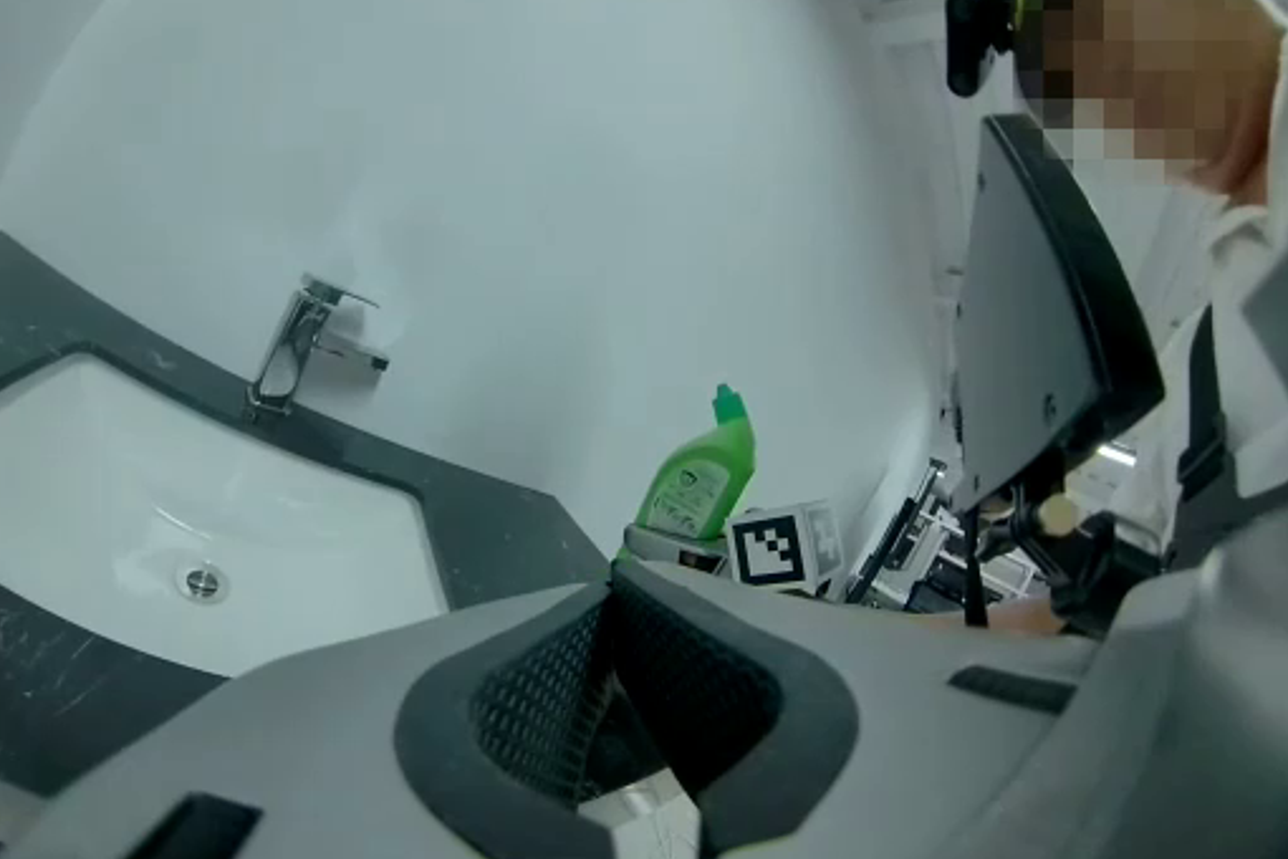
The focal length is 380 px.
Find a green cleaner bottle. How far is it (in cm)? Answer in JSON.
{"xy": [693, 496], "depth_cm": 36.8}
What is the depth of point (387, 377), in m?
0.508
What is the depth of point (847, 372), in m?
1.376
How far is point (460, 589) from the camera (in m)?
0.320
